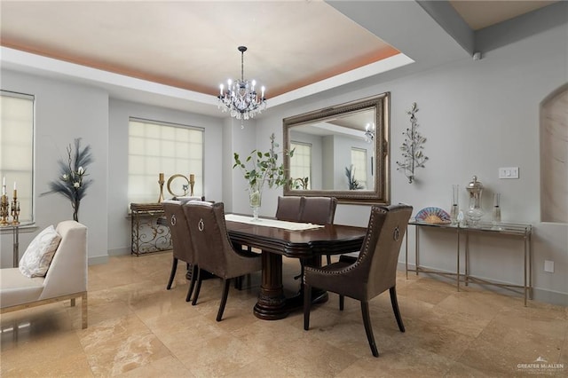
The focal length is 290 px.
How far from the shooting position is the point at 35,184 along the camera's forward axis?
3.84 m

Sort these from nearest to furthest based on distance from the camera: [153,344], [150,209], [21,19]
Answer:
[153,344] < [21,19] < [150,209]

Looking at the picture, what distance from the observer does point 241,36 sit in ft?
10.7

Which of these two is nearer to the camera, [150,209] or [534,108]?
[534,108]

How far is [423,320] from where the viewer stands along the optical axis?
2.42m

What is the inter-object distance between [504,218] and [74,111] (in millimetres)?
5502

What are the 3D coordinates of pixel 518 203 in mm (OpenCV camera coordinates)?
(2369, 148, 2973)

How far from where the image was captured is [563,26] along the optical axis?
2719 millimetres

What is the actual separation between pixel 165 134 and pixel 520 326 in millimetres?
5536

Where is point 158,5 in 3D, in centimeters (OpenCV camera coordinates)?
(-115, -168, 270)

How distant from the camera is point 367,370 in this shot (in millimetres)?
1749

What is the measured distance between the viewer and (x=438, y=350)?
1.97 meters

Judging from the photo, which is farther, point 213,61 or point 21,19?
point 213,61

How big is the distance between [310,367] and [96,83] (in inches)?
174

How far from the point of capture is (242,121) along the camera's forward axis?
604 cm

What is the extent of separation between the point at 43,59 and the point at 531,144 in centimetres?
556

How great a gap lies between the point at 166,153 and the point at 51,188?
74.4 inches

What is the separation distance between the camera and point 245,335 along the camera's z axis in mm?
2168

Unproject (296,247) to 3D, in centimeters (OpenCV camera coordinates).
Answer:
(9, 41, 206)

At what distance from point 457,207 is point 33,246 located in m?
4.05

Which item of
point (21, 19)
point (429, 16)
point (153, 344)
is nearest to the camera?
point (153, 344)

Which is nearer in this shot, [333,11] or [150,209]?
[333,11]

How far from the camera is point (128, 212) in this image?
196 inches
